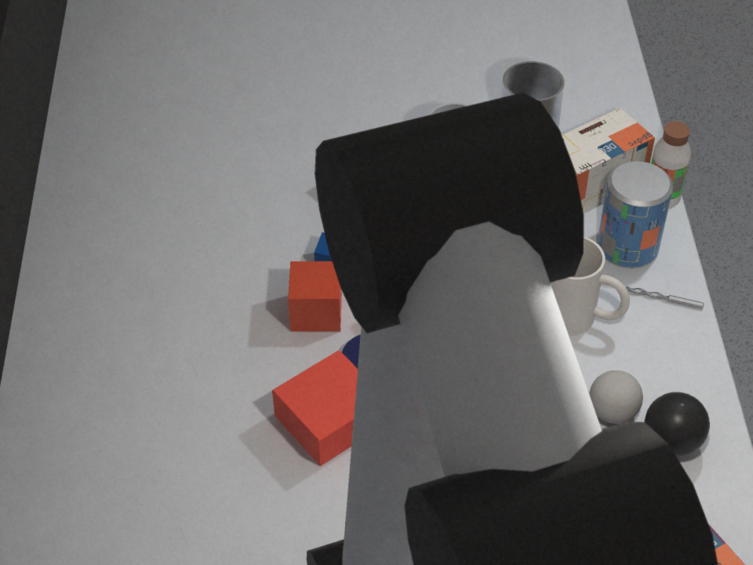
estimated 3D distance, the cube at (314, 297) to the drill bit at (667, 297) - 0.4 m
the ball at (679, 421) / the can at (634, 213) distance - 0.3 m
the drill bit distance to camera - 1.6 m
